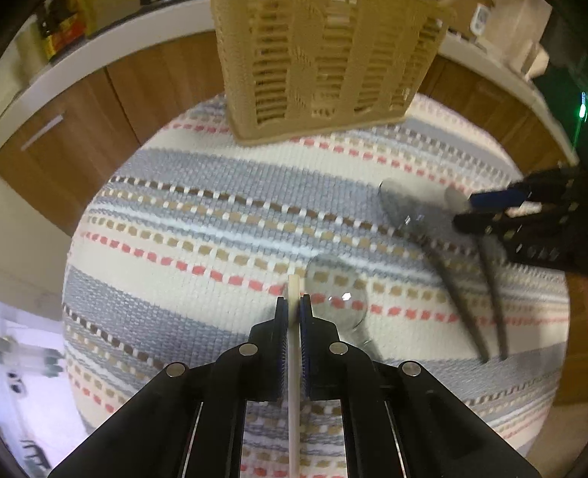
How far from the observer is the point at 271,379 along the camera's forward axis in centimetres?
6.0

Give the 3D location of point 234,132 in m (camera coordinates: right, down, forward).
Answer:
(-0.050, -0.091, 0.180)

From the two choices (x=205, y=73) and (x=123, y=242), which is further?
(x=205, y=73)

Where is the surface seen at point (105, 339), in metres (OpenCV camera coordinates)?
(-0.136, 0.070, 0.115)

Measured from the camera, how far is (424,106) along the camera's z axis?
0.230 metres

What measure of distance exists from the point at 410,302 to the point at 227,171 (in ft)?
0.537

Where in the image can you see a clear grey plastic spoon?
(339,295)

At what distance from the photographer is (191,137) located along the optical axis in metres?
0.184

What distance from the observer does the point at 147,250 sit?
14.3 cm

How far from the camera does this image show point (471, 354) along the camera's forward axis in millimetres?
122

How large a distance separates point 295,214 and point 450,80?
1.641 feet

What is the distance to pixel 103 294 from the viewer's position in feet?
0.417

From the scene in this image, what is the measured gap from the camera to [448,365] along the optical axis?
0.120 m

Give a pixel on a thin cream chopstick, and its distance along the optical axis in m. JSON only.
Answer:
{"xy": [294, 375], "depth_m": 0.114}

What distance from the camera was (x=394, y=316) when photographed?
0.135 metres

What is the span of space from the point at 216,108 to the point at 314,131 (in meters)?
0.104

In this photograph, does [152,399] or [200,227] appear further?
[200,227]

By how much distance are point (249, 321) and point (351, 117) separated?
183 millimetres

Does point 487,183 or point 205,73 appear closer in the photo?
point 487,183
